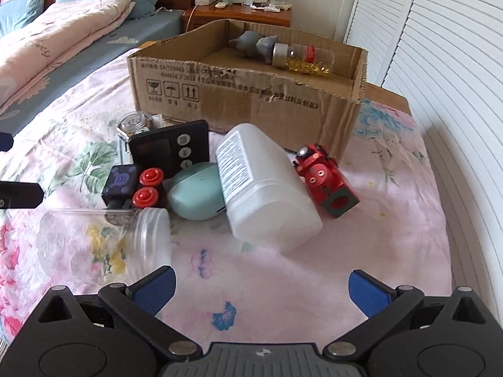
What would the white bottle at x=271, y=210 measure tip to tip in inches? Leave out the unit. 3.9
How far away from the viewer does the white bottle at x=271, y=210 sit in inches? Leave out the unit. 6.2
distance the white bottle at x=271, y=210 and the bedsheet at x=239, y=291
Measure in inches. Leave out the unit. 2.5
quick check: the cardboard box or the bedsheet at x=239, y=291 closer to cam? bedsheet
